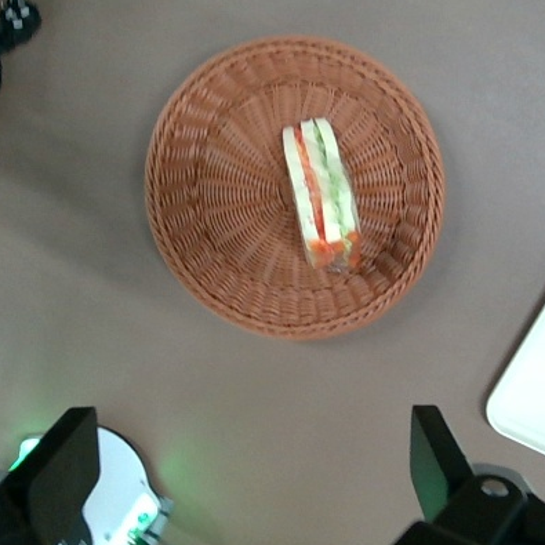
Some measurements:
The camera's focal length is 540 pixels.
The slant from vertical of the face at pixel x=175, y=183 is 29°.
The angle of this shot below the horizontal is 70°.
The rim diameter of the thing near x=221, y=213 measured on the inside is 273 mm.
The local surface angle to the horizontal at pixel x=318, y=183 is 49°.
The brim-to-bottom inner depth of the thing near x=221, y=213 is 43 mm.
